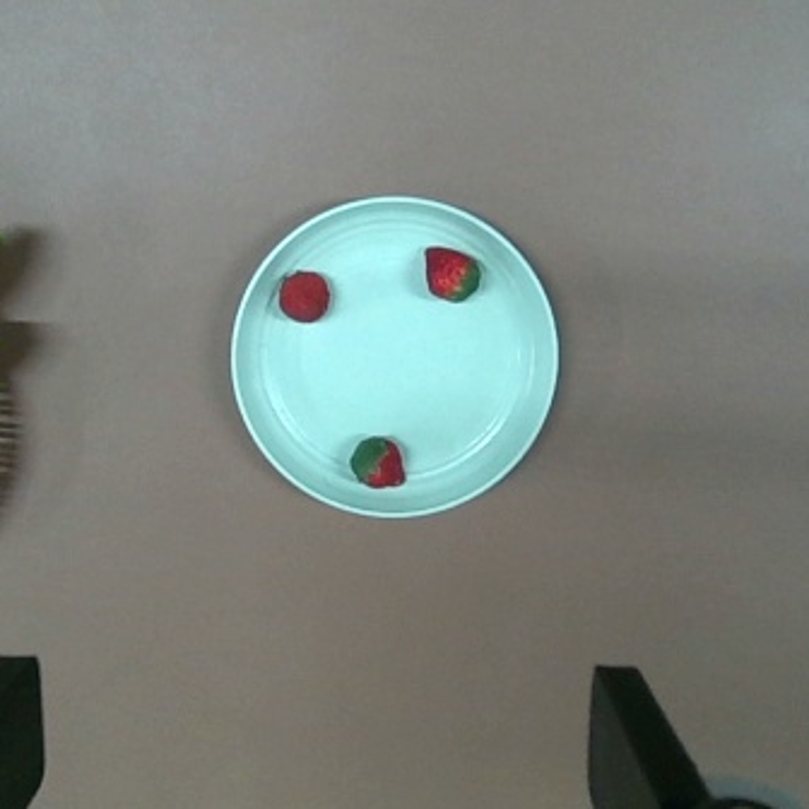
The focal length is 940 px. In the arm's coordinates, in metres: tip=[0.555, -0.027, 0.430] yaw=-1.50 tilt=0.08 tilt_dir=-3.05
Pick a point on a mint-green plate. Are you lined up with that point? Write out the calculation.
Mint-green plate: pixel (446, 379)
Spot straight below the gripper: (358, 354)
Offset right in the picture ≈ 0.055 m
Offset up in the picture ≈ -0.017 m
Picture right, in the arm's axes = (cos(yaw), sin(yaw)) = (cos(-1.50), sin(-1.50)) = (0.071, -0.997)
Picture up, in the arm's axes = (-sin(yaw), cos(yaw)) = (0.997, 0.071)
Move = offset right * picture right + offset up * picture up = 0.055 * (0.071, -0.997) + (-0.017) * (0.997, 0.071) = (-0.013, -0.056) m
New position = tip + move = (0.555, -0.027) + (-0.013, -0.056) = (0.542, -0.083) m
Distance to move = sqrt((-0.013)^2 + (-0.056)^2) = 0.057 m
Lined up (within 0.02 m)? 0.057 >= 0.02, so no
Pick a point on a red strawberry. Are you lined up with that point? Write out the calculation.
Red strawberry: pixel (306, 294)
Spot straight below the gripper: (358, 354)
Offset right in the picture ≈ -0.029 m
Offset up in the picture ≈ 0.040 m
Picture right, in the arm's axes = (cos(yaw), sin(yaw)) = (cos(-1.50), sin(-1.50)) = (0.071, -0.997)
Picture up, in the arm's axes = (-sin(yaw), cos(yaw)) = (0.997, 0.071)
Move = offset right * picture right + offset up * picture up = -0.029 * (0.071, -0.997) + 0.040 * (0.997, 0.071) = (0.038, 0.032) m
New position = tip + move = (0.555, -0.027) + (0.038, 0.032) = (0.593, 0.005) m
Distance to move = sqrt(0.038^2 + 0.032^2) = 0.050 m
Lined up (within 0.02 m)? 0.050 >= 0.02, so no
